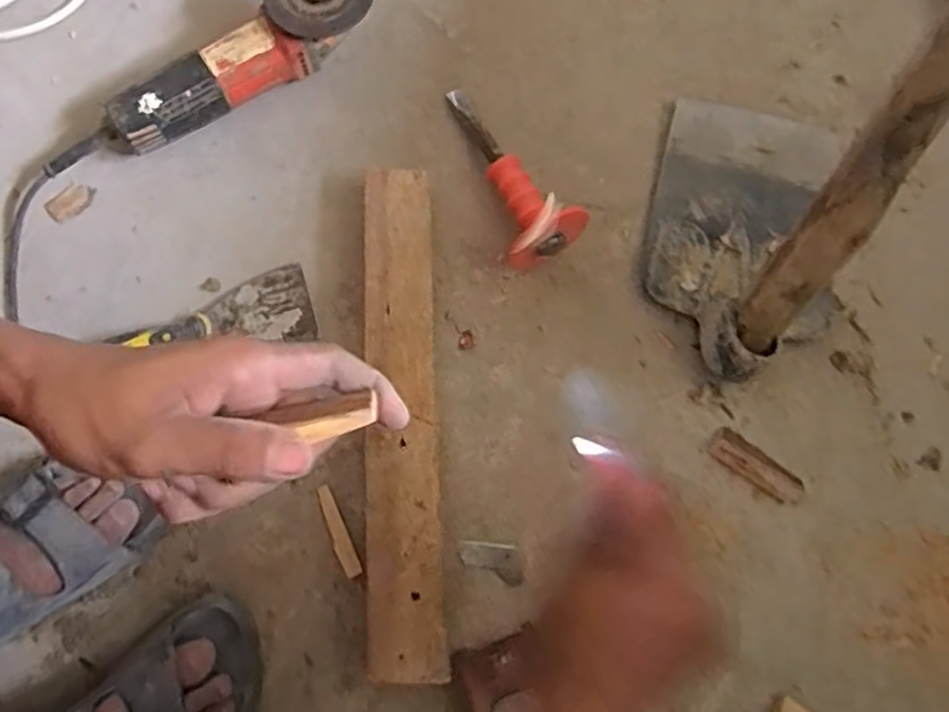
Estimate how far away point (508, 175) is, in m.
0.558
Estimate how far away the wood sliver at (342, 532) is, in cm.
52.9
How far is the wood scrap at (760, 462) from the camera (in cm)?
55.1
